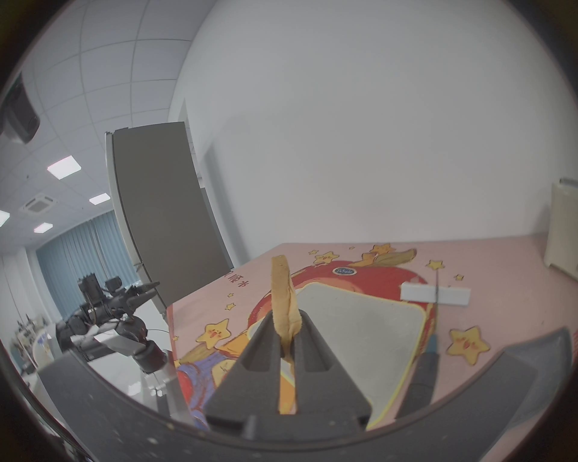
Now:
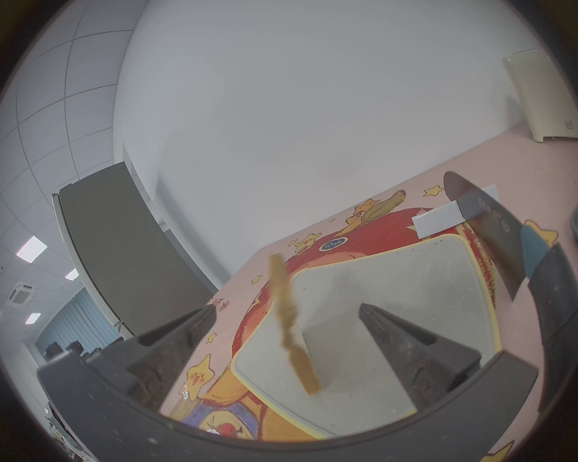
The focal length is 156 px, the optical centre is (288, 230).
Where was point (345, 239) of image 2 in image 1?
[354, 272]
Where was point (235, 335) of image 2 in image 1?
[252, 311]
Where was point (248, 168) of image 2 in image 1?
[298, 175]
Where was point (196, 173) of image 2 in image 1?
[249, 158]
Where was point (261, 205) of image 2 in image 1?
[298, 210]
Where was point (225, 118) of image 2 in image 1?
[292, 123]
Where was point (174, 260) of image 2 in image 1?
[205, 225]
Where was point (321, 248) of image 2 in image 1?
[334, 270]
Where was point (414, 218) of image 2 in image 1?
[403, 285]
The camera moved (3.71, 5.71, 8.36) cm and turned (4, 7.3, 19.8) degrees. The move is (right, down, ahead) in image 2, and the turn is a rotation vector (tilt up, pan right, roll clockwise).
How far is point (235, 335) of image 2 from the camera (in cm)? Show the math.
Same point in image 1: (252, 311)
Lens distortion: too large to triangulate
Depth: about 22.6 cm
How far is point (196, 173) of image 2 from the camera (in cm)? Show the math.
Same point in image 1: (249, 158)
Lens distortion: too large to triangulate
Depth: about 66.2 cm
